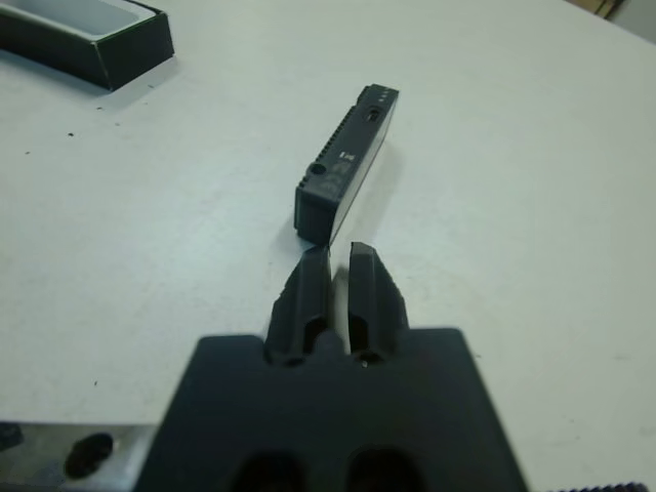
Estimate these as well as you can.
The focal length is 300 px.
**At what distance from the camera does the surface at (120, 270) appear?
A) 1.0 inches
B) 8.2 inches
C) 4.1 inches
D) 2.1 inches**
C) 4.1 inches

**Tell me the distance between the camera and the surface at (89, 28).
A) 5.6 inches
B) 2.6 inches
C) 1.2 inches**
A) 5.6 inches

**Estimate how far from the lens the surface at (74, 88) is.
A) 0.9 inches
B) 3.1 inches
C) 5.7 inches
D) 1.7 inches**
C) 5.7 inches

